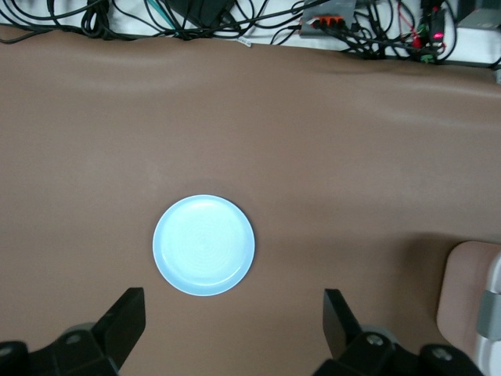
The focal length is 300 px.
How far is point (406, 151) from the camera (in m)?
0.58
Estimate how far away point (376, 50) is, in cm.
58.1
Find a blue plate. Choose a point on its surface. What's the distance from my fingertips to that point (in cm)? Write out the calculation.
Where the fingertips would meet: at (233, 306), depth ~ 16.4 cm
Blue plate: at (203, 244), depth ~ 56.7 cm
Ahead = object depth - fingertip depth = 56.7 - 16.4 = 40.3 cm
Right of the fingertips ~ -8.1 cm
Down from the fingertips ~ 3.7 cm
Distance = sqrt(ahead**2 + right**2 + down**2) = sqrt(40.3**2 + (-8.1)**2 + 3.7**2) = 41.3 cm
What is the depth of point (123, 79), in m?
0.57
